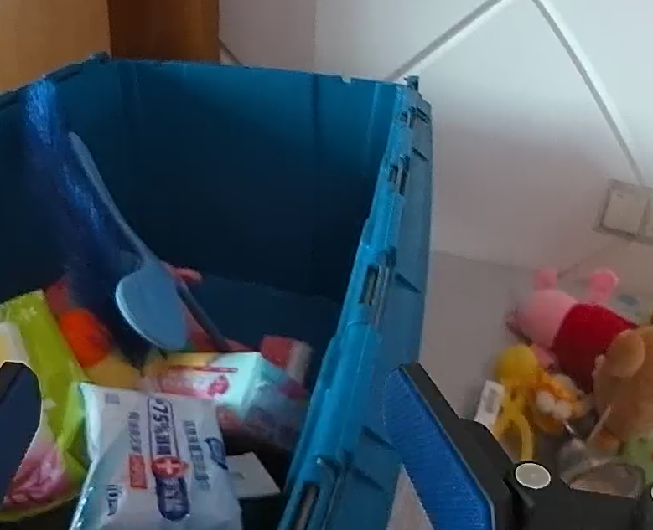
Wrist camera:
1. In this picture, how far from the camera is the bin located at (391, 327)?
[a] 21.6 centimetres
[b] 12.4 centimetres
[a] 21.6 centimetres
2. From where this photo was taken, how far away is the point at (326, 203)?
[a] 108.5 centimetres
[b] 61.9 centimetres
[b] 61.9 centimetres
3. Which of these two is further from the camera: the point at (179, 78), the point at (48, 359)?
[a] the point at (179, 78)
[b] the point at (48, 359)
[a] the point at (179, 78)
